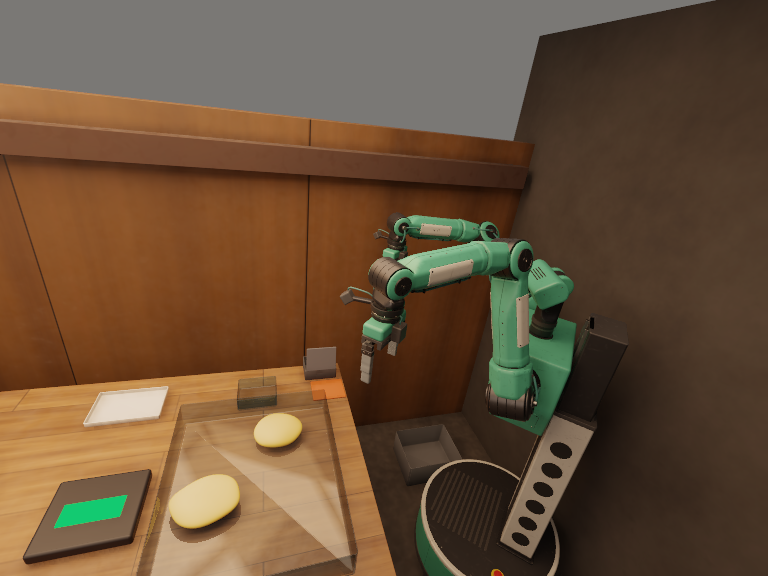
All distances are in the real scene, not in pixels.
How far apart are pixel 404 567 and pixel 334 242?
1459 mm

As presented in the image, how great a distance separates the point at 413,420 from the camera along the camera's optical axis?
237.1 centimetres

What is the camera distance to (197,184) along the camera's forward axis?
1426mm

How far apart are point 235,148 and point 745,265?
1.615m

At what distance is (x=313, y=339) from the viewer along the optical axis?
1.896 metres

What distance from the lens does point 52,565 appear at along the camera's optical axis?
0.870 meters

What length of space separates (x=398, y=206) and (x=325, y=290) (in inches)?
20.85

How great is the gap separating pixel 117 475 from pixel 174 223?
2.938 feet

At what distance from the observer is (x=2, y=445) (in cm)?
112.5

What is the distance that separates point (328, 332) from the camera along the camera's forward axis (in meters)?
1.903

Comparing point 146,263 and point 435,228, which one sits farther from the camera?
point 146,263

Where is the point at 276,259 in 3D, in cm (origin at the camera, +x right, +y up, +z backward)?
(-48.0, 12.7, -165.0)

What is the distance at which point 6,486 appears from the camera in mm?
1019

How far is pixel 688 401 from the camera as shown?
1133mm

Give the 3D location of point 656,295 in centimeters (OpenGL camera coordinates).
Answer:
(90.0, -2.5, -121.9)

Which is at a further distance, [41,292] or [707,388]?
[41,292]

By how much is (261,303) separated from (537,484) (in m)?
1.340

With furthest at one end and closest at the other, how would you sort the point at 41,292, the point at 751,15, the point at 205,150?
the point at 41,292
the point at 205,150
the point at 751,15

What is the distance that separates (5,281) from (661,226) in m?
2.344

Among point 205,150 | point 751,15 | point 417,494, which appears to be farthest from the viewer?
point 417,494

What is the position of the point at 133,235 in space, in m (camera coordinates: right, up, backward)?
(-0.980, 0.205, -1.445)

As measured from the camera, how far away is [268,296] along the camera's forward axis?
171.9 centimetres

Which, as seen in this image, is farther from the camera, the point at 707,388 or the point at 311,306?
the point at 311,306
